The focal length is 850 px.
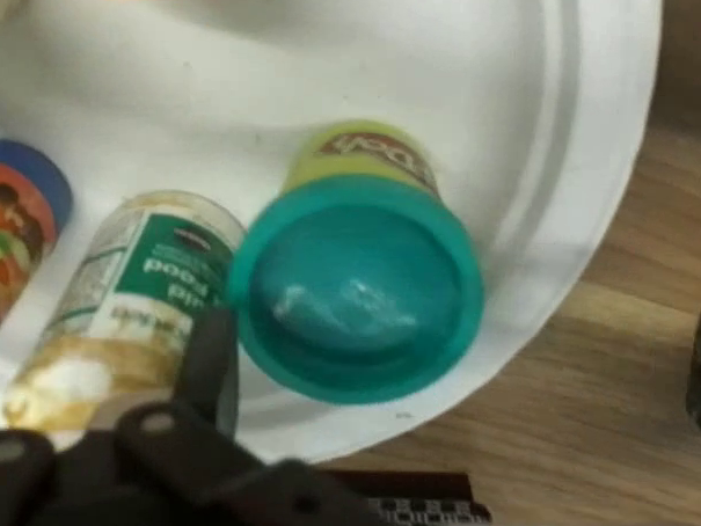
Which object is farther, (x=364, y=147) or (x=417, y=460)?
(x=417, y=460)

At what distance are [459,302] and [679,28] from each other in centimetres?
8.6

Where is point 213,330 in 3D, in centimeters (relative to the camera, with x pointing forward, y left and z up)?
(14.3, 2.3, -1.1)

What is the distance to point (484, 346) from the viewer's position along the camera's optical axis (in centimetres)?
21.5

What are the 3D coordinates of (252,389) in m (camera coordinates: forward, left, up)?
(0.231, 0.027, -0.034)

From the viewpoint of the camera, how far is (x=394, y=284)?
0.167 meters

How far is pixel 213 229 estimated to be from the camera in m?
0.207

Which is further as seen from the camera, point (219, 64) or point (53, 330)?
point (219, 64)

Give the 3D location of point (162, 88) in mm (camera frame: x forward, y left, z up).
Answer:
(201, 45, 42)

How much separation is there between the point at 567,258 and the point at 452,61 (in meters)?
0.053

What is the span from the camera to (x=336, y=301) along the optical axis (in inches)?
6.68

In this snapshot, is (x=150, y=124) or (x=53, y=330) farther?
(x=150, y=124)

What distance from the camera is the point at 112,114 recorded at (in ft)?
0.670

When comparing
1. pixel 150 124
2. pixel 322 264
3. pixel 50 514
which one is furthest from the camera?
pixel 150 124

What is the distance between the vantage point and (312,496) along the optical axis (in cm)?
9.3

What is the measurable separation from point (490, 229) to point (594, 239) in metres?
0.024

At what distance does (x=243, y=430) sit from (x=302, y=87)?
0.312 feet

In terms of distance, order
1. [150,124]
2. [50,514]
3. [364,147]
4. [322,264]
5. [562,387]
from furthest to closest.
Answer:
[562,387]
[150,124]
[364,147]
[322,264]
[50,514]

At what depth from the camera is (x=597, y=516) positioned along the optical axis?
0.908 feet

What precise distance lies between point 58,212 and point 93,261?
0.99 inches

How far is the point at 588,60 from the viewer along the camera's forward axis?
17.9 centimetres

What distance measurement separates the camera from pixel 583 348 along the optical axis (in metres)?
0.242
